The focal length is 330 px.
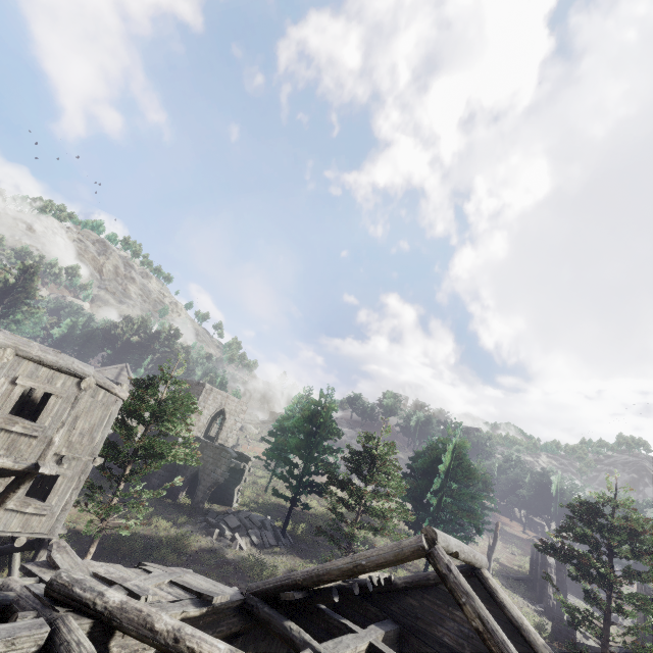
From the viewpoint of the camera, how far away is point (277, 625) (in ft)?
26.1

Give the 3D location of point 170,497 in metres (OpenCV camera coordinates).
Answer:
(-12.97, 14.25, 27.22)

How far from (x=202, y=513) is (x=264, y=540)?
593 cm

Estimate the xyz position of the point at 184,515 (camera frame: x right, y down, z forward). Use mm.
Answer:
(-10537, 14012, 24172)

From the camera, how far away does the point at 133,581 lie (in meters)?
7.45

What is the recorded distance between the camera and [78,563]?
782 centimetres

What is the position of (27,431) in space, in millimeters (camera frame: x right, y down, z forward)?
(-8792, 3070, 9586)

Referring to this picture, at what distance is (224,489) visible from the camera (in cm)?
2878

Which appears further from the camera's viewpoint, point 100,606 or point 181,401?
point 181,401

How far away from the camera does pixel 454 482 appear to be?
25.0 m

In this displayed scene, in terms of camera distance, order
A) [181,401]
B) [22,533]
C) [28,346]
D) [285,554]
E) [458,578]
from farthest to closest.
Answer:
[285,554], [181,401], [22,533], [28,346], [458,578]

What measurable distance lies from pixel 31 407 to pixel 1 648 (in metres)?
11.2

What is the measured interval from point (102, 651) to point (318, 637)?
19.7ft

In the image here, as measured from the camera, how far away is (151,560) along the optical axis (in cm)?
1725

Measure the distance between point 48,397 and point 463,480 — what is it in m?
25.8

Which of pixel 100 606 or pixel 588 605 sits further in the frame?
pixel 588 605

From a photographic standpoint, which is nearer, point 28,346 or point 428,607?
point 28,346

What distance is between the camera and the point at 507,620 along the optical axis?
31.2 ft

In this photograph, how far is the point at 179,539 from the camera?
19578mm

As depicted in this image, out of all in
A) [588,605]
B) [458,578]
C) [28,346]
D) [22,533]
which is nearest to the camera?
[458,578]

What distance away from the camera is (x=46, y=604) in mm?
5816

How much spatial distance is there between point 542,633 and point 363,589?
2390cm

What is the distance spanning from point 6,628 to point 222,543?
18406 millimetres
